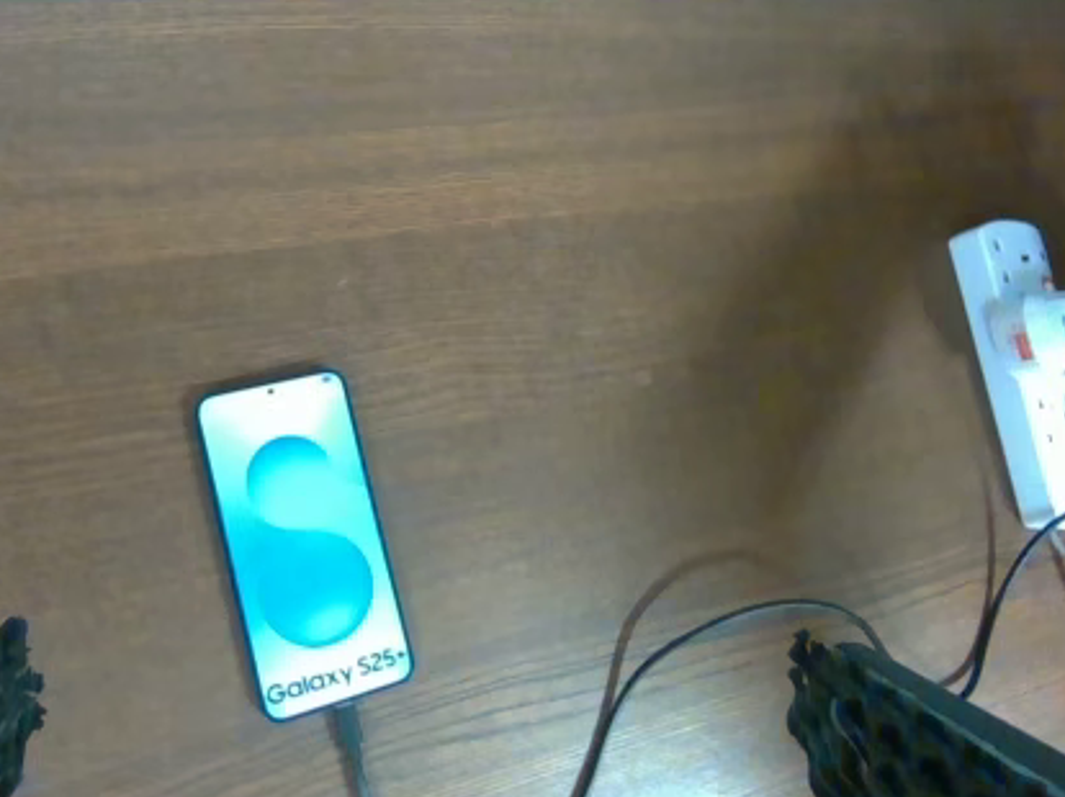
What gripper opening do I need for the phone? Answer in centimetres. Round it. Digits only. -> 7
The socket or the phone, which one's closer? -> phone
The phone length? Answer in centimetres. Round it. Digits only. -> 16
